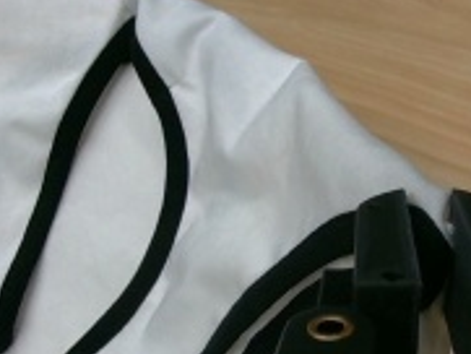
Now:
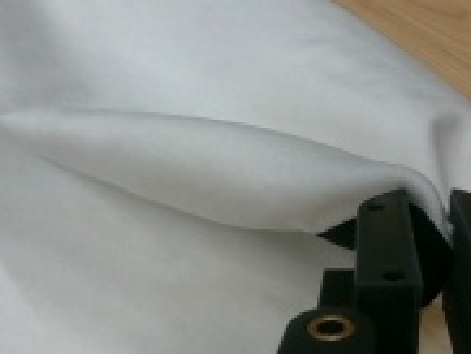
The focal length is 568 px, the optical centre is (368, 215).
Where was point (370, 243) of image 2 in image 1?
on the gripper
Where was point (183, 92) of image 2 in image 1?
out of view
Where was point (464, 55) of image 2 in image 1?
out of view
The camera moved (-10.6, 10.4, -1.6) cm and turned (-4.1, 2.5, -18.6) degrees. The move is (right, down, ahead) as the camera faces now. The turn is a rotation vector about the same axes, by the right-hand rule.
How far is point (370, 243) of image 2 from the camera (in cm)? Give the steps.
In image 1: it moves with the camera, so can't triangulate
Depth by eye ≈ 8.8 cm
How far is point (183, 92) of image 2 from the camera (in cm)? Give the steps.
In image 1: out of view, so can't triangulate
Depth by eye ≈ 17.8 cm
